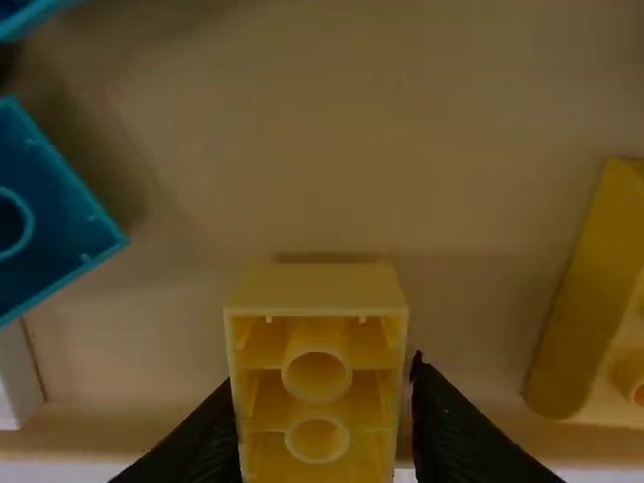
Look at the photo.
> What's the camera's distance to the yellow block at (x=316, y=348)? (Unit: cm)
7.0 cm
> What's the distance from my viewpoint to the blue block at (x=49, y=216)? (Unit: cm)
7.2 cm
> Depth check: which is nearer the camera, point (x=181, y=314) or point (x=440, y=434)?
point (x=440, y=434)
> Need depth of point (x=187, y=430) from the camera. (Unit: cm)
6.4 cm
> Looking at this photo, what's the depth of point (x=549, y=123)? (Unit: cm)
7.9 cm
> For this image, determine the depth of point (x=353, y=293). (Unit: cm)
7.4 cm
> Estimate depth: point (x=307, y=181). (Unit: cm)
8.3 cm
